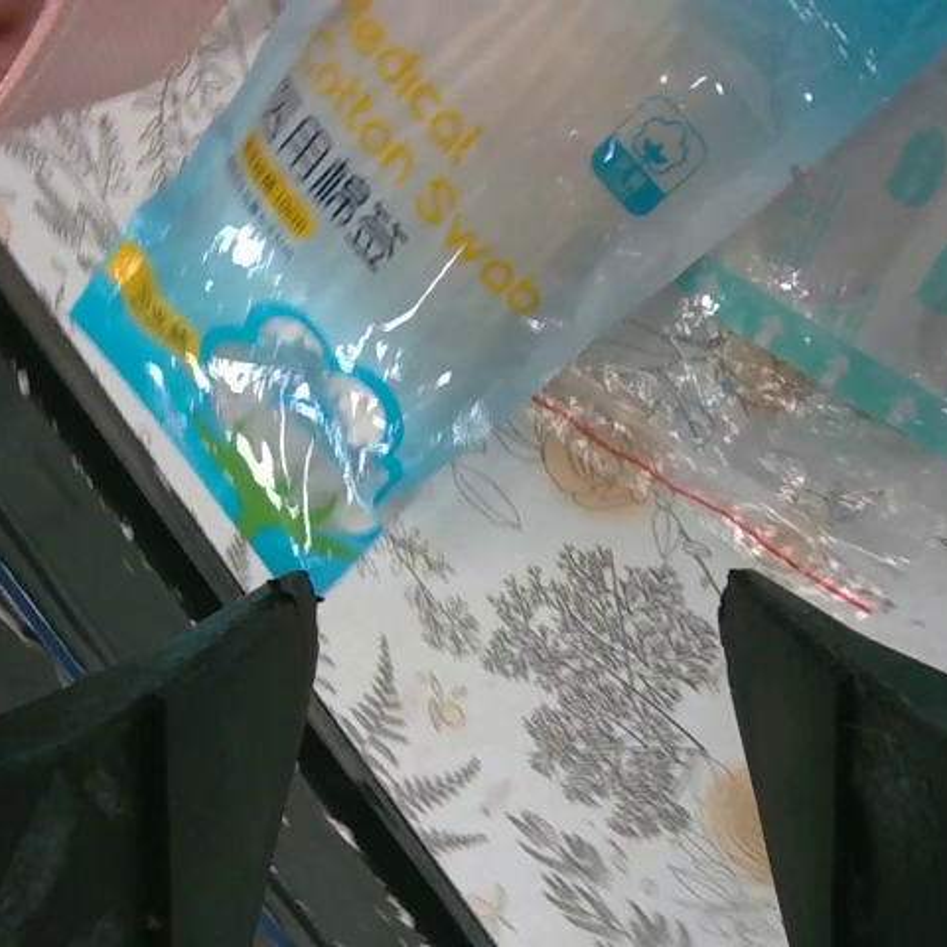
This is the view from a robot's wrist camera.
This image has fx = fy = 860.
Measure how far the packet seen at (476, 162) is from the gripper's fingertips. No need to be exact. 0.08 m
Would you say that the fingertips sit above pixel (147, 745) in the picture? yes
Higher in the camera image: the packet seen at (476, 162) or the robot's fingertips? the packet seen at (476, 162)
